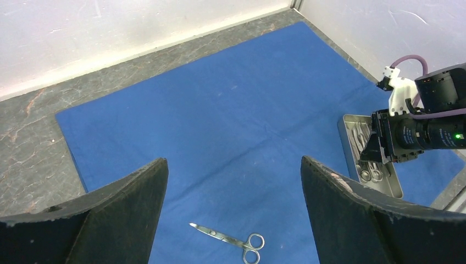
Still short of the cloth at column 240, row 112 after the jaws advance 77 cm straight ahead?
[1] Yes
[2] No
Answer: [2] No
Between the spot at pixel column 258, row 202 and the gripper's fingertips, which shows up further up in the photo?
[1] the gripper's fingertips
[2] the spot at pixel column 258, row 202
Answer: [1] the gripper's fingertips
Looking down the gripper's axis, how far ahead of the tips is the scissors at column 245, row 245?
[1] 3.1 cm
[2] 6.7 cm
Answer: [1] 3.1 cm
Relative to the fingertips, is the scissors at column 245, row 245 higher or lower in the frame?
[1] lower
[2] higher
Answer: [1] lower
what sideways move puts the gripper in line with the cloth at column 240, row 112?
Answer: Right by 1.3 cm.
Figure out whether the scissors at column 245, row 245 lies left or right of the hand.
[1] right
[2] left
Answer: [1] right
